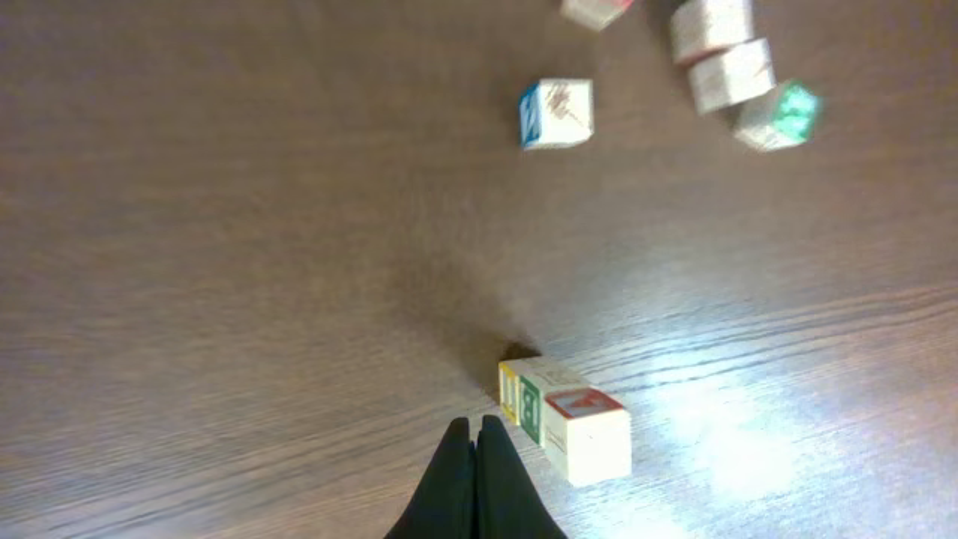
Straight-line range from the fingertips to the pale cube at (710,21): 29.4 cm.
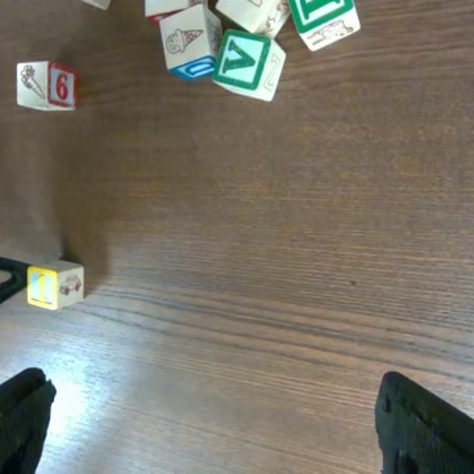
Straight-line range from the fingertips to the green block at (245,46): 20.4 cm.
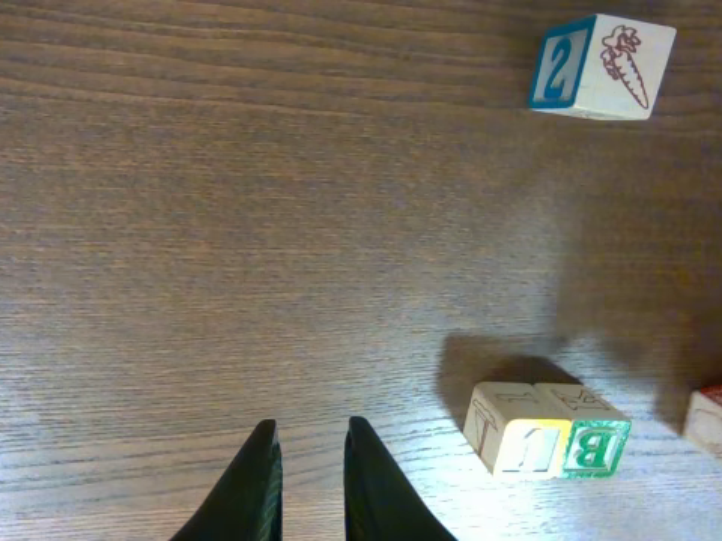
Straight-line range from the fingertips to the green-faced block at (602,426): 16.9 cm.
